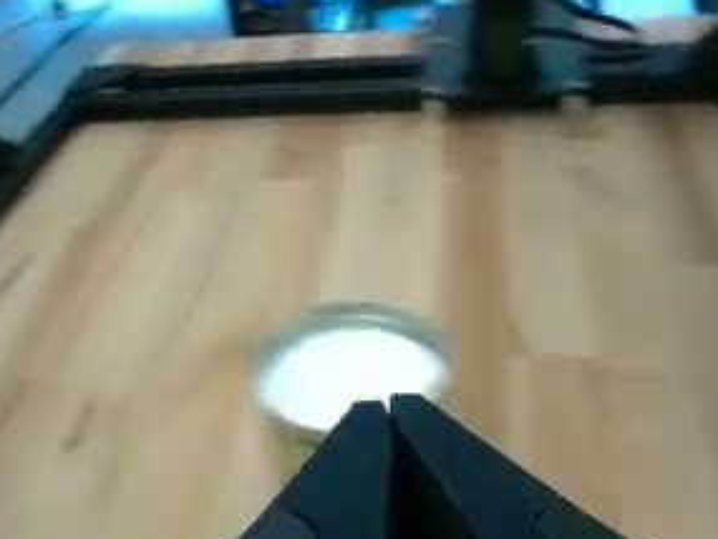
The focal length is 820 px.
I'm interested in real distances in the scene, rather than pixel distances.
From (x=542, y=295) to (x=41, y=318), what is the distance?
0.293 metres

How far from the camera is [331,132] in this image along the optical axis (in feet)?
2.126

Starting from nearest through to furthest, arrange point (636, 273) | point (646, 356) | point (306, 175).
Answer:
point (646, 356)
point (636, 273)
point (306, 175)

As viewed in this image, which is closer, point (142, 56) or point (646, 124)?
point (646, 124)

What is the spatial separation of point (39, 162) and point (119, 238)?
5.74 inches

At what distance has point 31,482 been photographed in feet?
1.228

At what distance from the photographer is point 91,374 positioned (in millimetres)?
434

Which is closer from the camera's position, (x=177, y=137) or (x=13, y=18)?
(x=177, y=137)

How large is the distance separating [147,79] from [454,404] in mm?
475

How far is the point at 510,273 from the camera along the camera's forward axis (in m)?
0.480

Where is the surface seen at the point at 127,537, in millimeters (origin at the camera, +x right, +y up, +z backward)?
(-101, -116, -345)

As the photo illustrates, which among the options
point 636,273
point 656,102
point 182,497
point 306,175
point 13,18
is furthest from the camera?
point 13,18

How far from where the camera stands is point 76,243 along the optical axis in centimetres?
54.3

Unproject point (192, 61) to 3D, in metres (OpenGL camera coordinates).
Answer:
(-0.155, 0.193, -0.754)

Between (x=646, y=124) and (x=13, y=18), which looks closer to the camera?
(x=646, y=124)

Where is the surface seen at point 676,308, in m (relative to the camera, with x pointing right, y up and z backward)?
(0.168, -0.021, -0.443)

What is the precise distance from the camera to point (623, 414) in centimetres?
38.5

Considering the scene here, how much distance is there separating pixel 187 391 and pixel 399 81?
0.355m

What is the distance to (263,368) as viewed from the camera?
0.929 ft

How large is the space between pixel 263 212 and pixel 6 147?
0.212m

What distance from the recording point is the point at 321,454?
0.284 ft

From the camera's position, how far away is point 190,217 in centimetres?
55.9

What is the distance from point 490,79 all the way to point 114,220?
0.308 meters
